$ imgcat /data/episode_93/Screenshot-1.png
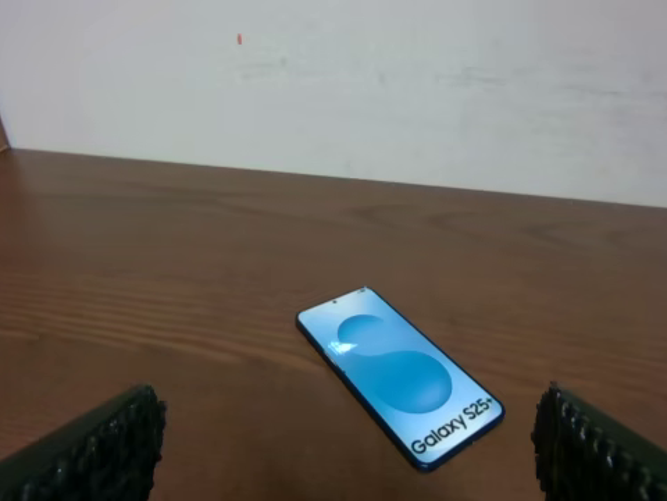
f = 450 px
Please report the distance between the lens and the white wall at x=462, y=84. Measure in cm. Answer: In camera coordinates, the white wall at x=462, y=84 has a depth of 53.4 centimetres.
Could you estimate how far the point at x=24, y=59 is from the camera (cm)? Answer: Relative to the camera, the point at x=24, y=59 sits at a depth of 59.1 centimetres.
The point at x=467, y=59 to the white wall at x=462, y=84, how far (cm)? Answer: distance from the point at x=467, y=59 to the white wall at x=462, y=84 is roughly 2.8 centimetres
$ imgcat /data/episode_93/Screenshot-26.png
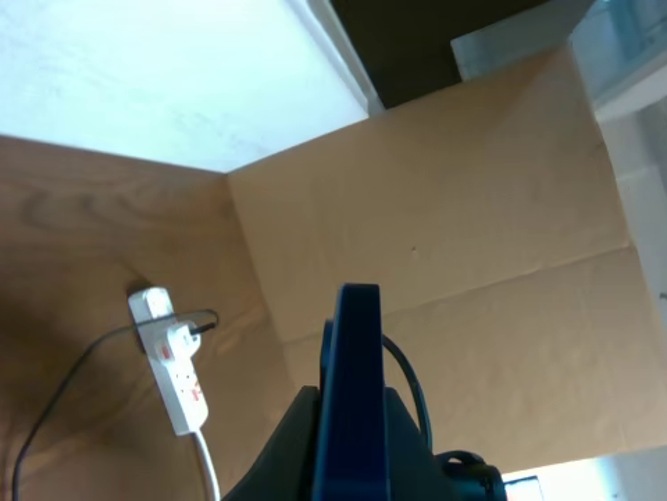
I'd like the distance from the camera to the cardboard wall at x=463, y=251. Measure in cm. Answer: Measured from the camera, the cardboard wall at x=463, y=251 is 92.1 centimetres away.
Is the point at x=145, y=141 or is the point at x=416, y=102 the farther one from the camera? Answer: Of the point at x=145, y=141 and the point at x=416, y=102, the one sitting further away is the point at x=416, y=102.
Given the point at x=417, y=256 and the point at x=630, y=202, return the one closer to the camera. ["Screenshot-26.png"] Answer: Of the point at x=630, y=202 and the point at x=417, y=256, the one nearer the lens is the point at x=417, y=256.
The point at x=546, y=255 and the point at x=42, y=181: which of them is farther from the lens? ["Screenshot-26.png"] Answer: For the point at x=546, y=255 versus the point at x=42, y=181, the deeper object is the point at x=546, y=255.
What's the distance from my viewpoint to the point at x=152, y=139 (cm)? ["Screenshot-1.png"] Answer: Looking through the camera, the point at x=152, y=139 is about 62.3 centimetres away.
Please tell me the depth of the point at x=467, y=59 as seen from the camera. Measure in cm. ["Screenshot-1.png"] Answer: The z-distance from the camera to the point at x=467, y=59 is 51.9 centimetres.
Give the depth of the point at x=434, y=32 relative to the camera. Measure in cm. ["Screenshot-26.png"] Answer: The point at x=434, y=32 sits 84.8 centimetres from the camera.
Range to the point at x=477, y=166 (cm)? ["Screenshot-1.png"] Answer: The camera's distance to the point at x=477, y=166 comes out to 58.2 centimetres.
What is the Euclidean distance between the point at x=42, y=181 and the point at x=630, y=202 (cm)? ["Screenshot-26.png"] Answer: The actual distance between the point at x=42, y=181 and the point at x=630, y=202 is close to 347.2 centimetres.
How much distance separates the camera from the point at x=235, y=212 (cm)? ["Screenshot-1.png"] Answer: Relative to the camera, the point at x=235, y=212 sits at a depth of 52.1 centimetres.
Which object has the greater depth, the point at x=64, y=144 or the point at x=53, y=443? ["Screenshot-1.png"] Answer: Of the two, the point at x=64, y=144 and the point at x=53, y=443, the farther is the point at x=64, y=144.
